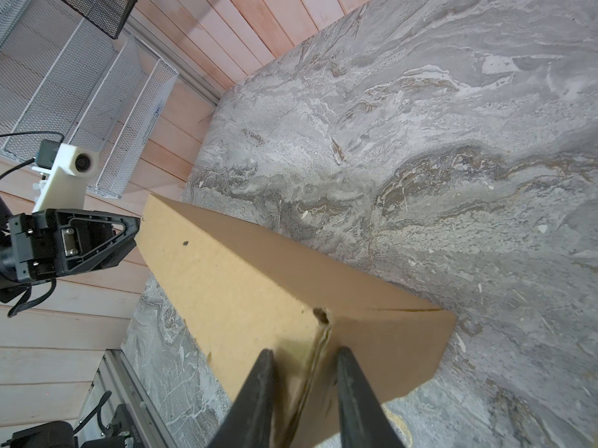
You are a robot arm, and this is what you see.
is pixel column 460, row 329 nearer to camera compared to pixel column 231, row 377 no
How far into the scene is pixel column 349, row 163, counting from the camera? Around 32.6 centimetres.
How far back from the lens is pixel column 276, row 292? Close to 10.2 centimetres.
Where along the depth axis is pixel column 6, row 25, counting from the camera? Roughly 46.3 centimetres from the viewpoint.
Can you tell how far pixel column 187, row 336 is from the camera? It's 43.6 centimetres away.
